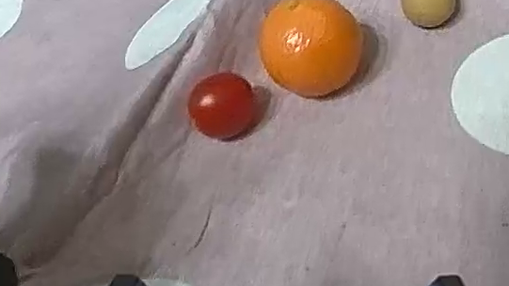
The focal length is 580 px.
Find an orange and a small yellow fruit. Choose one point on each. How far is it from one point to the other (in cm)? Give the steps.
Orange: pixel (309, 34), depth ≈ 24.2 cm
Small yellow fruit: pixel (429, 0), depth ≈ 26.2 cm
Difference in the image plane ≈ 6.1 cm
Depth difference = 26.2 - 24.2 = 2.0 cm
Distance = √(difference in the image plane² + depth difference²) = √(6.1² + 2.0²) = 6.4 cm
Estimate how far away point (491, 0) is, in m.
0.270
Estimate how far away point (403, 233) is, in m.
0.212
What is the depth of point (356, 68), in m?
0.255
